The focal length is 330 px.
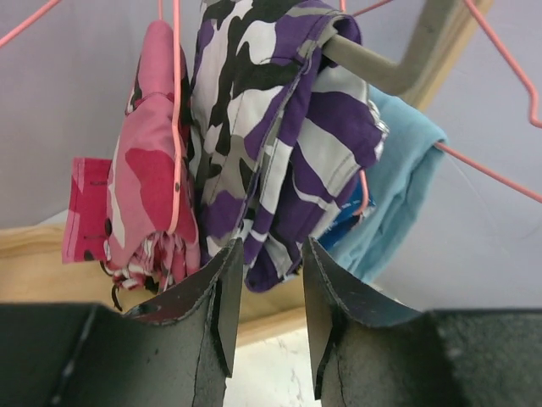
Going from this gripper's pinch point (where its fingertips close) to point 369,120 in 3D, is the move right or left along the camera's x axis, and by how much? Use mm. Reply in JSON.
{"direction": "right", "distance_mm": 56}

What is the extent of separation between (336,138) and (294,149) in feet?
0.11

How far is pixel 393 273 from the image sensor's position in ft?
2.12

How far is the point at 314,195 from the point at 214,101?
11.5cm

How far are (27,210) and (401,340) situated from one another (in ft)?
2.05

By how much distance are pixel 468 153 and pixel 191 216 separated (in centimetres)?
40.4

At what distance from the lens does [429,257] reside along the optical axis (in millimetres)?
586

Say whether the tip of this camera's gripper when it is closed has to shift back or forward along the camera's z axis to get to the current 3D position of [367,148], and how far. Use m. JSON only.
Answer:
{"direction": "forward", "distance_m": 0.049}

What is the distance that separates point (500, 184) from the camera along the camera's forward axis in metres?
0.47

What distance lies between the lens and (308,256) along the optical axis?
0.12m

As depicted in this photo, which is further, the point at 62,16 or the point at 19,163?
the point at 19,163

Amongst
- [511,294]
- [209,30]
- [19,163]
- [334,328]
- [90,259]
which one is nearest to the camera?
[334,328]

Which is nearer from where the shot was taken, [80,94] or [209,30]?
[209,30]

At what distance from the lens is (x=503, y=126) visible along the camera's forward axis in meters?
0.43

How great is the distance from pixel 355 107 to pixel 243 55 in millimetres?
80

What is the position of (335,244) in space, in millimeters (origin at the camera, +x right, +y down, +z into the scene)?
(68, 45, 377)

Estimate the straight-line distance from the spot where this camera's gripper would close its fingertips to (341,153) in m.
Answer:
0.09

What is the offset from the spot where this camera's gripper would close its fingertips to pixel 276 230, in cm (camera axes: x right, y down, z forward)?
(0.2, 0.3, 13.8)

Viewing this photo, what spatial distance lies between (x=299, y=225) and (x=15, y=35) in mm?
395

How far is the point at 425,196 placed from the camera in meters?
0.34

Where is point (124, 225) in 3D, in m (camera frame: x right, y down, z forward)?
(-0.127, 0.018, 0.278)

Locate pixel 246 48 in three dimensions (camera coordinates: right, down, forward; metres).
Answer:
(-0.019, -0.100, 0.212)

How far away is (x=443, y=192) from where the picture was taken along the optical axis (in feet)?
1.69

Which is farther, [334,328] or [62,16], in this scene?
[62,16]

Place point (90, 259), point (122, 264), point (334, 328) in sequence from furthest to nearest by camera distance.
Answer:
point (90, 259) > point (122, 264) > point (334, 328)

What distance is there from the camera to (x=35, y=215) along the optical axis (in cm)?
53.3

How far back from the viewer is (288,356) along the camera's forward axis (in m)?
0.50
